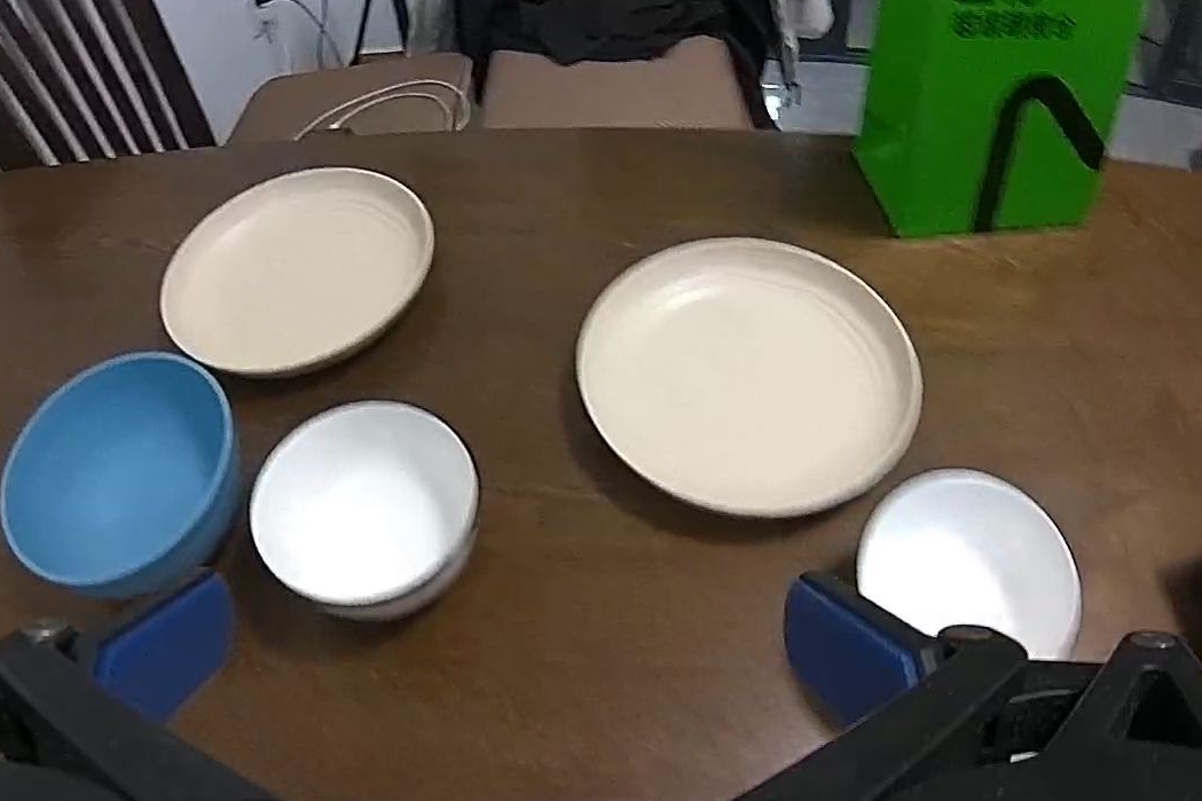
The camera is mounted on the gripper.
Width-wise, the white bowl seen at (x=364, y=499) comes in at 11.3 centimetres.
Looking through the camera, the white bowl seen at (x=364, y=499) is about 44.8 centimetres away.
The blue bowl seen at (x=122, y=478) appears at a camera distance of 48.2 centimetres.
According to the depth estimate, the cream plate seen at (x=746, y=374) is 49.2 centimetres from the camera.
